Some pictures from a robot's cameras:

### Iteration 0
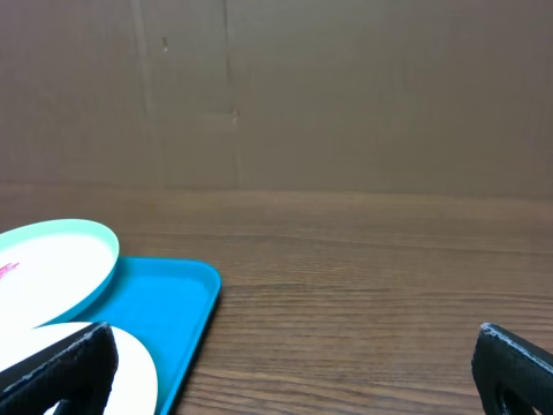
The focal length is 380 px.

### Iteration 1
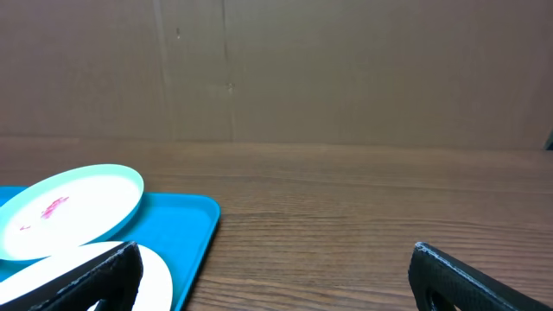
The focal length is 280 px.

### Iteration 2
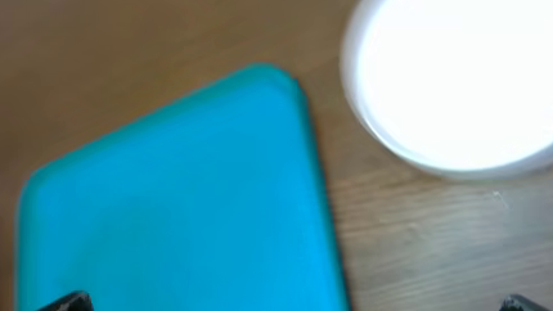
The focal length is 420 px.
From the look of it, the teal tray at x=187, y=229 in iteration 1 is 374 mm from the camera.
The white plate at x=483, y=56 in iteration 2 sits 313 mm from the camera.
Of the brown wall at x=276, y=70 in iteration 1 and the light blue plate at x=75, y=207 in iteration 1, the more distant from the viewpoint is the brown wall.
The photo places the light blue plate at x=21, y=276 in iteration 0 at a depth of 415 mm.
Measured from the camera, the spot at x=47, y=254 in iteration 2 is 527 mm away.
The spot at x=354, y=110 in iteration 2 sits 366 mm from the camera.
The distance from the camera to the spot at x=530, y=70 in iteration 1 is 512 mm.
